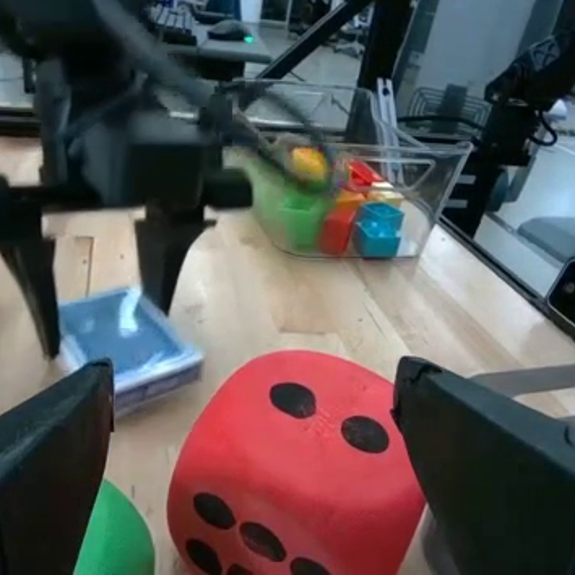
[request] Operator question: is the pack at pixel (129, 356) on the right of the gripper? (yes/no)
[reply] No.
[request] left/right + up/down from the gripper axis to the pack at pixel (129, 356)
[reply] The gripper should go 0.055 m to the left and 0.076 m down.
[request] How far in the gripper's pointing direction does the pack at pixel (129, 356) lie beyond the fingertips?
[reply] 0.157 m or so.
